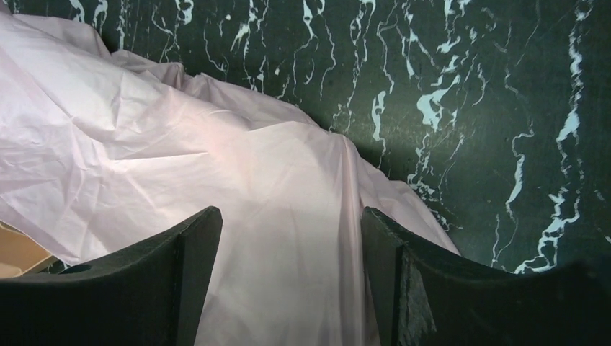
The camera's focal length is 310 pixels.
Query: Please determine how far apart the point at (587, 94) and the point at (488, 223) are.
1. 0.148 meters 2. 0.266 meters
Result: 1
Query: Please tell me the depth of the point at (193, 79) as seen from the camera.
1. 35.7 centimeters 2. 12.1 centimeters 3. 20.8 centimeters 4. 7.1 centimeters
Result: 1
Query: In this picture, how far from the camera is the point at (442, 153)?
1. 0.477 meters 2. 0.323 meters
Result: 2
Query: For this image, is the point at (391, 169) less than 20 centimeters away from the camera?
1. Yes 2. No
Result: 2
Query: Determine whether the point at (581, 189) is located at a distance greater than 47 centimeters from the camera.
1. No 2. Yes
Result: 1
